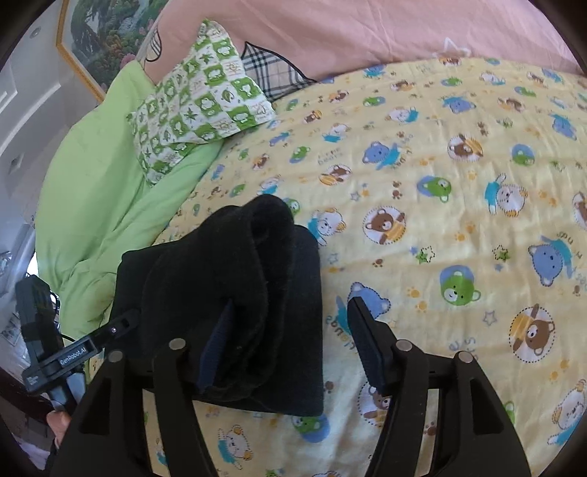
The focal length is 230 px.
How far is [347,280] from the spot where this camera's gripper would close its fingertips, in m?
0.041

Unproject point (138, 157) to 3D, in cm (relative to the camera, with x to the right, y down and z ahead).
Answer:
(-34.7, -19.4, 40.1)

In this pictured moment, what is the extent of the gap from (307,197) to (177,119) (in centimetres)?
31.6

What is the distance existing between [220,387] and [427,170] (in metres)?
0.195

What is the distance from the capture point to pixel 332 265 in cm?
15.6

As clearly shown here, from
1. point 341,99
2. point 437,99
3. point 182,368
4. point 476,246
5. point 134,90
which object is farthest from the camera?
point 134,90

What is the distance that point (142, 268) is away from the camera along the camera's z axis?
189 millimetres

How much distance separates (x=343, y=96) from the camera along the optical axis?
0.831ft

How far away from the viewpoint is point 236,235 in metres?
0.110

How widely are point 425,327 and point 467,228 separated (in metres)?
0.067

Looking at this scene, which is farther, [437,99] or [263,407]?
[437,99]

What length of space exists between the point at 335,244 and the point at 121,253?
433 millimetres

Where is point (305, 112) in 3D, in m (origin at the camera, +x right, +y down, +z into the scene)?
(0.020, -0.188, 0.287)

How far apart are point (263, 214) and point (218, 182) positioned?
258 millimetres

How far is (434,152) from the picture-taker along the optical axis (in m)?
0.145

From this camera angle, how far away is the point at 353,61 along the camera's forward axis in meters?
0.236

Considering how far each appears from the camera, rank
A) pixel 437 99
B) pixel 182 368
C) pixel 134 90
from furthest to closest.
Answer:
pixel 134 90 → pixel 437 99 → pixel 182 368

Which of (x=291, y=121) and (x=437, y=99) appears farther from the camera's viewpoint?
(x=291, y=121)

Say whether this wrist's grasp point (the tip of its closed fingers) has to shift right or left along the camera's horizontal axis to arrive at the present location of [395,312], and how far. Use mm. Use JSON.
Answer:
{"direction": "right", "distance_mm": 59}

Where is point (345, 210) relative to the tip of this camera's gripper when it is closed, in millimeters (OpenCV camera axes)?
(42, -62, 44)

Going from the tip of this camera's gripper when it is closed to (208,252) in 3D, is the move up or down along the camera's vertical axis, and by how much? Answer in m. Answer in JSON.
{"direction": "up", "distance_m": 0.031}

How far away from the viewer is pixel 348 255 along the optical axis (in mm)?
154

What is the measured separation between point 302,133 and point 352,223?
16.6cm

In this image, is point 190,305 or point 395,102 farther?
point 395,102

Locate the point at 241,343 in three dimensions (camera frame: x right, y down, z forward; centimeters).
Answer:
(-2.3, 4.6, 9.4)

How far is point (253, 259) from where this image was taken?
103mm

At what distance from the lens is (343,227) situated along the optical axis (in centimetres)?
16.7
